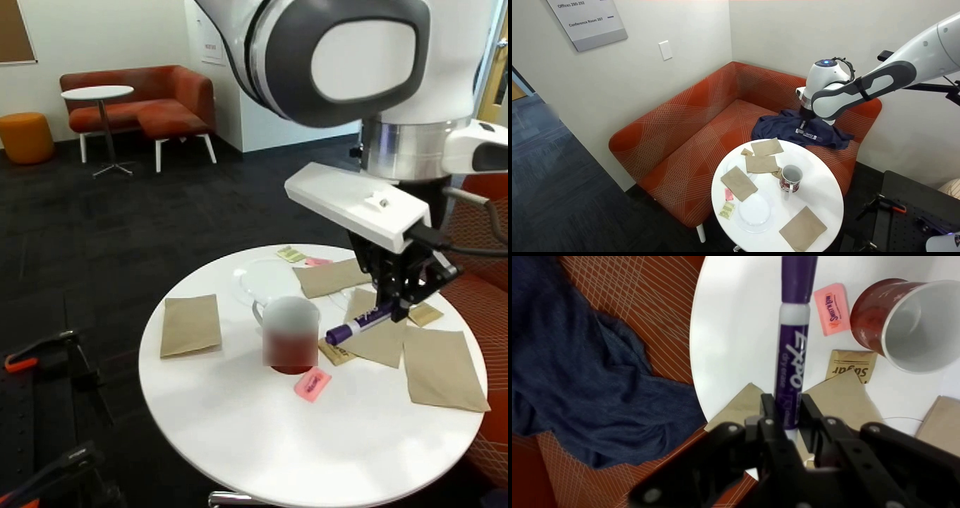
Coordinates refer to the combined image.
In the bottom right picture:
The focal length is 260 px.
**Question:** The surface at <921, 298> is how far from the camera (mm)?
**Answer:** 303 mm

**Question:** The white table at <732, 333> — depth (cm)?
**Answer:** 34.4 cm

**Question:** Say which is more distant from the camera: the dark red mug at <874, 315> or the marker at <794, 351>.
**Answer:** the dark red mug

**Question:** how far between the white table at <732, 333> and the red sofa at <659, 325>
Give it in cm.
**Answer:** 32.4 cm

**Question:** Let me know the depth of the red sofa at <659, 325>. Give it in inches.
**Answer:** 23.8 in

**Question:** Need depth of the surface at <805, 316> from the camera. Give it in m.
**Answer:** 0.134 m

